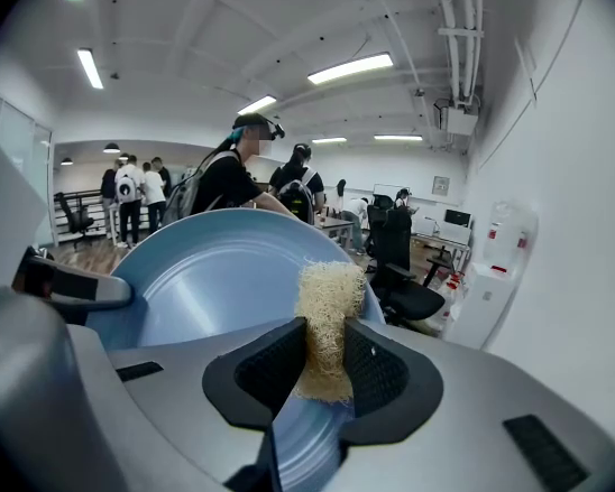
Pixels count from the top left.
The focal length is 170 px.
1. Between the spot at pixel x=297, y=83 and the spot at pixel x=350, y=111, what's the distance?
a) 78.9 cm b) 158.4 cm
b)
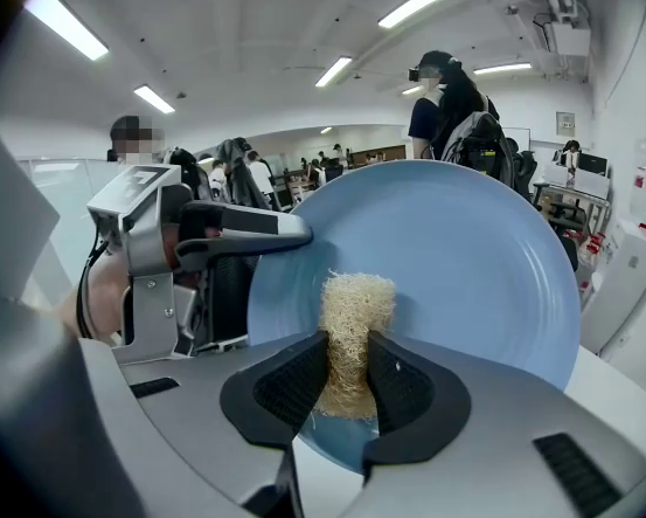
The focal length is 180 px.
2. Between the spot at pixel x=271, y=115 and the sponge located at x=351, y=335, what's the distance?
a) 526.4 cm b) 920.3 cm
a)
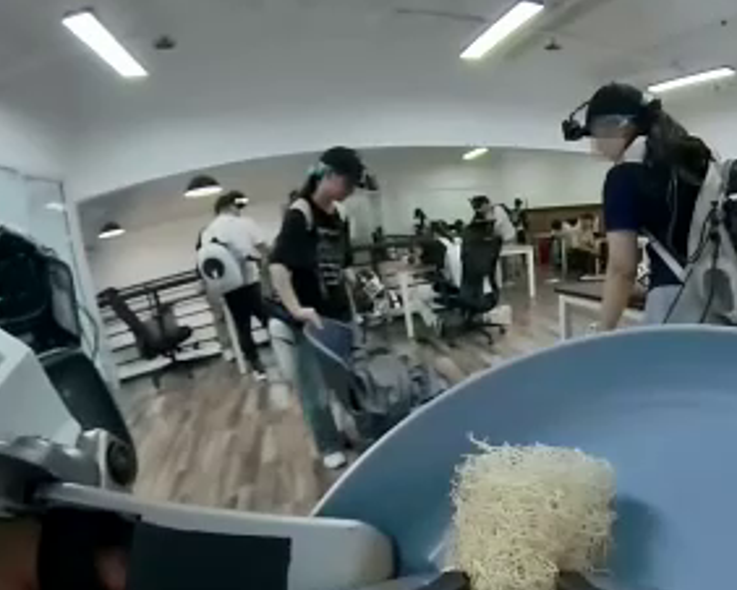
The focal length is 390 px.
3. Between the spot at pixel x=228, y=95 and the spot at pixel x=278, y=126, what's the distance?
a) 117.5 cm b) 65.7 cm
b)
